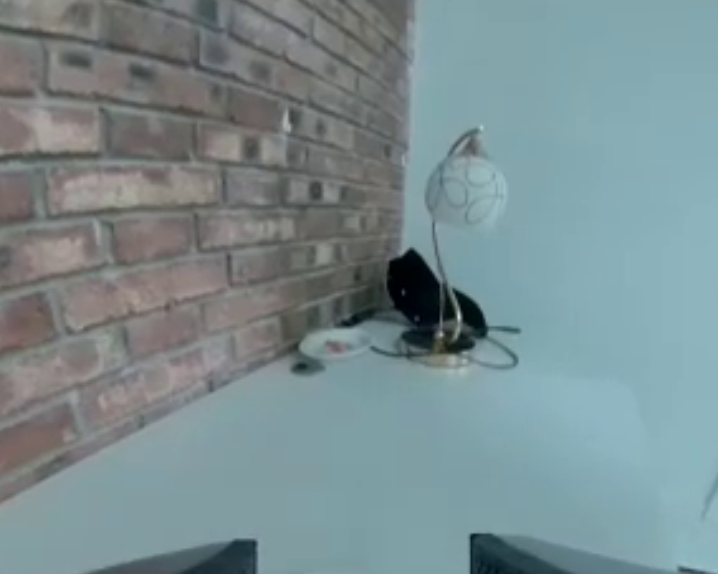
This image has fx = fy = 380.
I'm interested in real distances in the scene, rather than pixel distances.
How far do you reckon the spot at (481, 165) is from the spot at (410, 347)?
Roughly 13.4 inches.
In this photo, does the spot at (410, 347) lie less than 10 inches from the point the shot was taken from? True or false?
False.
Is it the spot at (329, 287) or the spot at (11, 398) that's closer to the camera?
Closer: the spot at (11, 398)
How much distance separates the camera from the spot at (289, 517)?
It's about 12.0 inches away.
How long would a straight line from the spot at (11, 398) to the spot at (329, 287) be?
My estimate is 23.2 inches.
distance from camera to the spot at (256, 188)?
It's 22.5 inches away.
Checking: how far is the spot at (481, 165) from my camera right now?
Roughly 22.6 inches from the viewpoint.
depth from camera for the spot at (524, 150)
Looks like 36.3 inches.
